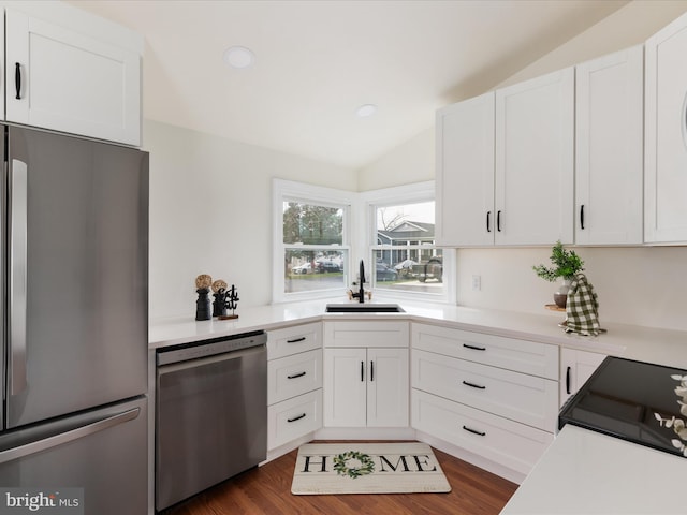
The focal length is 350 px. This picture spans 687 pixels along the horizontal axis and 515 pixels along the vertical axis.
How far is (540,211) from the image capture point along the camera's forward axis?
6.89ft

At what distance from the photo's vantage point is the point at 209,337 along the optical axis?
1874 millimetres

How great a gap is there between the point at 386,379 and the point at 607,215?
1639mm

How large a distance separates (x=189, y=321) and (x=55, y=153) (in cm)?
119

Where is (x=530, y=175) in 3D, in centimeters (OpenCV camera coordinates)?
(114, -50, 214)

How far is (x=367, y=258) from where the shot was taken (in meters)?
3.65

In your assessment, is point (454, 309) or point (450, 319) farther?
point (454, 309)

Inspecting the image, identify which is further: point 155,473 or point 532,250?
point 532,250

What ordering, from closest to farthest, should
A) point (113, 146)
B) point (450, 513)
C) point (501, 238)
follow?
point (113, 146) < point (450, 513) < point (501, 238)

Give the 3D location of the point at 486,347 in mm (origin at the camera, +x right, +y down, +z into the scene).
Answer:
(850, 532, 2084)

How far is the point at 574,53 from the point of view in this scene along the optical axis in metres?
2.28

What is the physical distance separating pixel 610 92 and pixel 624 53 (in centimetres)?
19

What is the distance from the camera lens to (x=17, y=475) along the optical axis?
1253 mm

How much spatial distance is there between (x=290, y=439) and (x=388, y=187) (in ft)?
7.64

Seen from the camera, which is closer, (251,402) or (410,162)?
(251,402)

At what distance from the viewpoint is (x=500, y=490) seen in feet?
6.54

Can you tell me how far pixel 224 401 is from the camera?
1.92 metres

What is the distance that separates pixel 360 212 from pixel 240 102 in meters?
1.67

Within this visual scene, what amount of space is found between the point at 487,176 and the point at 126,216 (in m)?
2.08

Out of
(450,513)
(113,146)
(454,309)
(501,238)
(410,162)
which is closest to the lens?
(113,146)

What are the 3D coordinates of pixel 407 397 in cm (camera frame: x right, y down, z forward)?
(44, 97, 244)

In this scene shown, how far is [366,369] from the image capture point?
2436mm

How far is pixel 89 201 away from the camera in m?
1.39
